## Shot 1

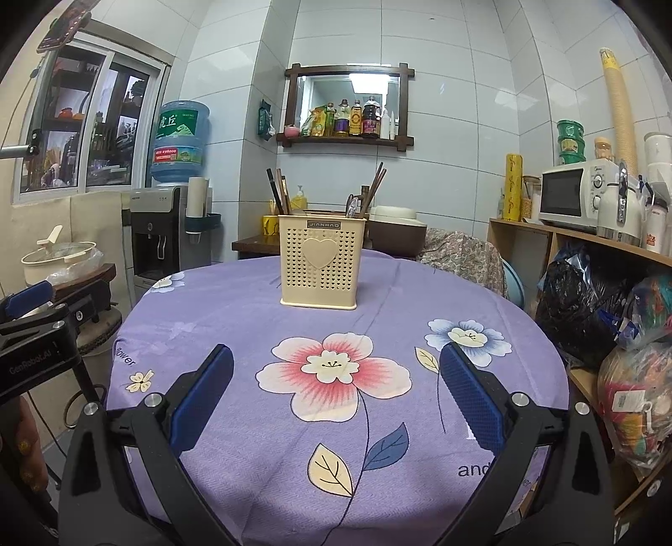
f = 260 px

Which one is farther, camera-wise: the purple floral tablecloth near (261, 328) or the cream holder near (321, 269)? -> The cream holder
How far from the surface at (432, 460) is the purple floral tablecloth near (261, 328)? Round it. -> ~28cm
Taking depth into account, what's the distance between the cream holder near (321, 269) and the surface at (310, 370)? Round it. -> ~19cm
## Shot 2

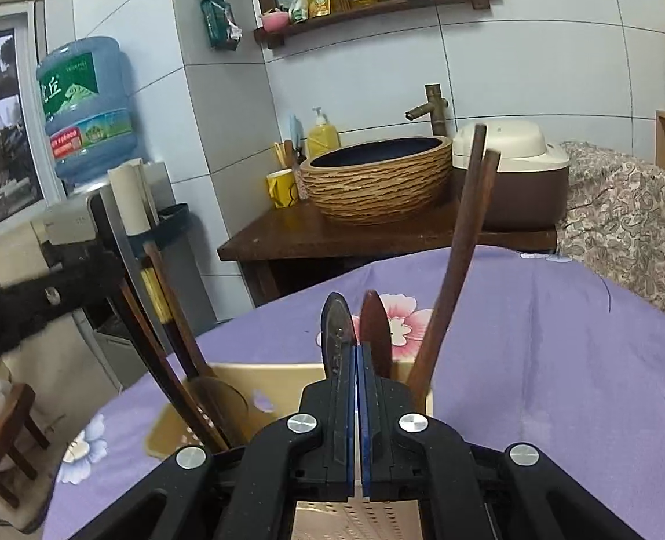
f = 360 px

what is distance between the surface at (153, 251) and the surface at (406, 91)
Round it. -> ~100cm
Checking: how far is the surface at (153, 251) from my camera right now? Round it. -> ~19cm
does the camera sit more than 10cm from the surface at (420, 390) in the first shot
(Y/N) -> Y
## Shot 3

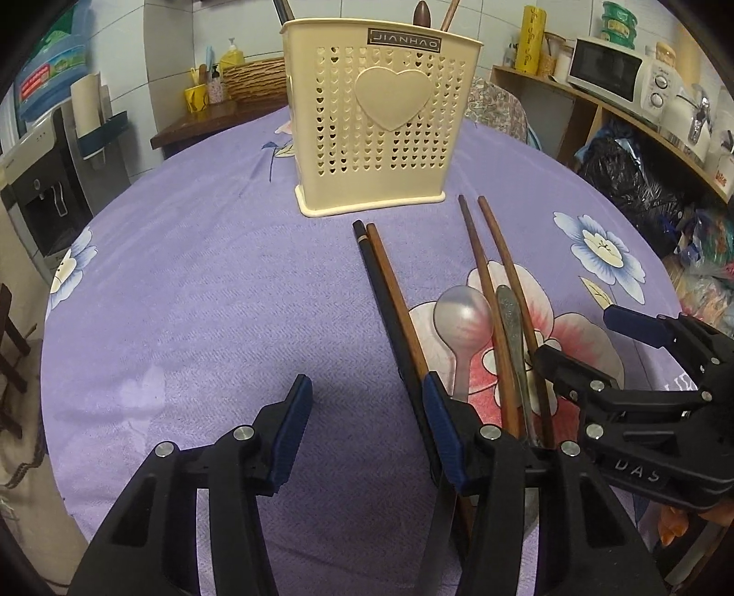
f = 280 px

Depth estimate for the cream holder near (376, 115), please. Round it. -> ~16cm
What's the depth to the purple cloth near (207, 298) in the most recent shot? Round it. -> ~16cm
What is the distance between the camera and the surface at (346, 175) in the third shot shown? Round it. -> ~20cm
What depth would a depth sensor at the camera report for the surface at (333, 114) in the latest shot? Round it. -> ~15cm
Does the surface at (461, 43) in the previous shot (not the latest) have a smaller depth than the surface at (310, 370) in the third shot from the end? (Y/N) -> N
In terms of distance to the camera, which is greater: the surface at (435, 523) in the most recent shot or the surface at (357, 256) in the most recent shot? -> The surface at (357, 256) in the most recent shot
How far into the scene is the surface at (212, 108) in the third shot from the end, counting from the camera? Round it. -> ~102cm
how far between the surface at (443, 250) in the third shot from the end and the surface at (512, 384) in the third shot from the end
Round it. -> ~79cm
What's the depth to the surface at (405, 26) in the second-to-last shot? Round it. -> ~87cm
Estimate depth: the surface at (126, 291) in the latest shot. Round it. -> ~16cm
